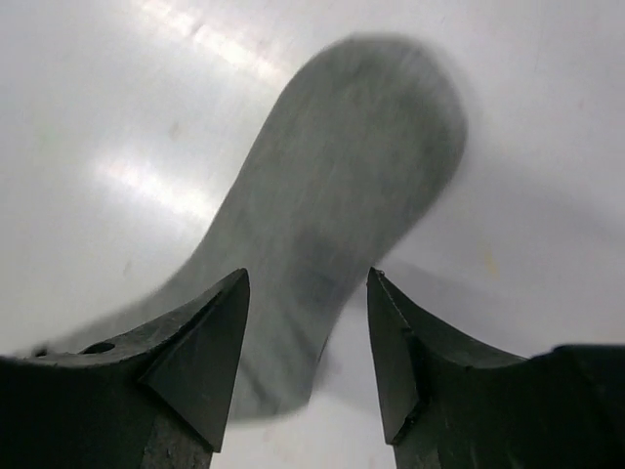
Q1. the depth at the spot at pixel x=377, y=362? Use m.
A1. Approx. 0.120 m.

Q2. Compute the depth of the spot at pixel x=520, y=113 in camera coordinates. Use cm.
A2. Approx. 17.3 cm.

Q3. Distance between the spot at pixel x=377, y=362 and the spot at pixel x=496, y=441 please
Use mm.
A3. Approx. 75 mm.

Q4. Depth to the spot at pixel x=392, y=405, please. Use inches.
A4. Approx. 3.7 in.

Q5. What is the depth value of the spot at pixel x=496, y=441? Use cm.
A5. Approx. 4.6 cm.

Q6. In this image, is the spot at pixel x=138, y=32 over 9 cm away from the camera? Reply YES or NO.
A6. YES.

